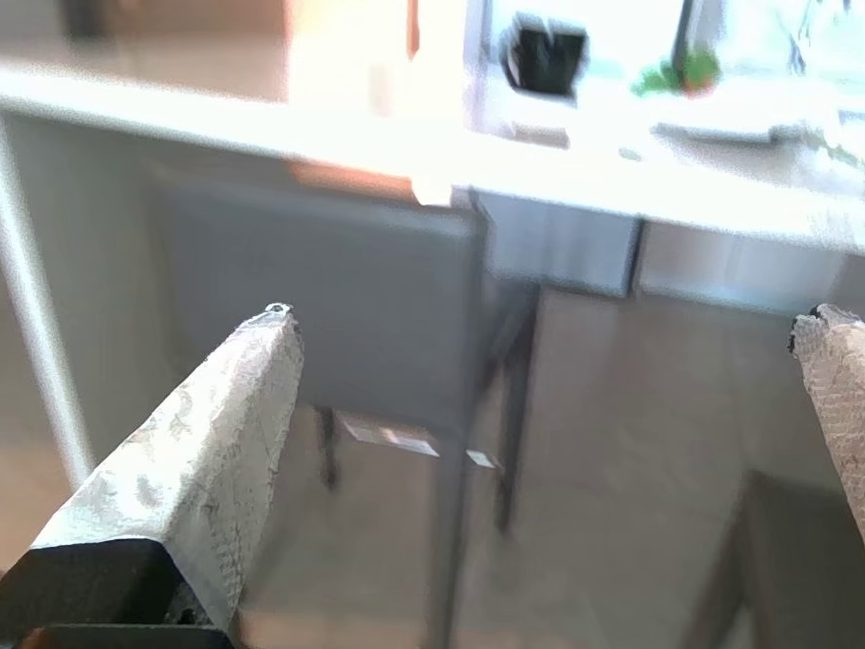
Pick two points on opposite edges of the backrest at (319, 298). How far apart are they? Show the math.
Actual span ≈ 32.6 cm
Edge pixels: (171, 276), (479, 323)
Span in pixels = √((479 - 171)² + (323 - 276)²) = 312 px
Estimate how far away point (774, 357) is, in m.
2.057
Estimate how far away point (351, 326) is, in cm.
63.8
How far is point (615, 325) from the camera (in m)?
2.145
